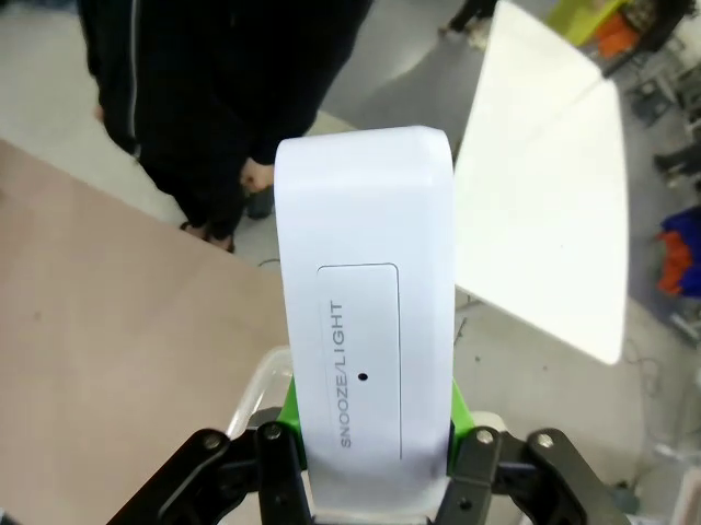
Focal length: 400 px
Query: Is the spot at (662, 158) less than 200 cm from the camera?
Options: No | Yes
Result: No
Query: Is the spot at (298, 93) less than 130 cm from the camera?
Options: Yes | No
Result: Yes
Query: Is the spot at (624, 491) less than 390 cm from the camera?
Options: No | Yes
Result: Yes
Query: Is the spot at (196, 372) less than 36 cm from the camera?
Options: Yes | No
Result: No
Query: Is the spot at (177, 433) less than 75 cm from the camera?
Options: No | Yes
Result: Yes
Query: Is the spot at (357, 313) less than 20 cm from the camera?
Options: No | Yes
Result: Yes
